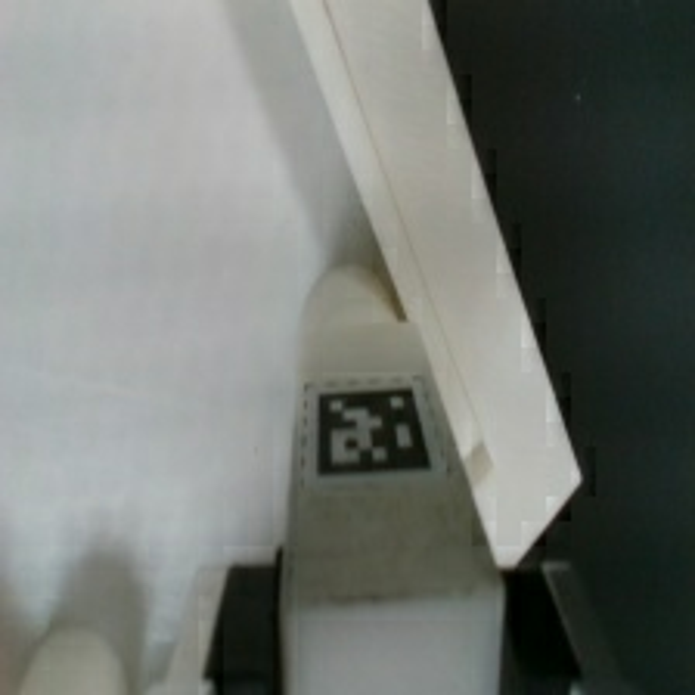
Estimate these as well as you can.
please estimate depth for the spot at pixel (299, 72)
~14.2 cm.

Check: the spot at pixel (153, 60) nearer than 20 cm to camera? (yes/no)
Yes.

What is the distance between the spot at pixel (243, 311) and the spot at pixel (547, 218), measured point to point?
~9.9 cm.

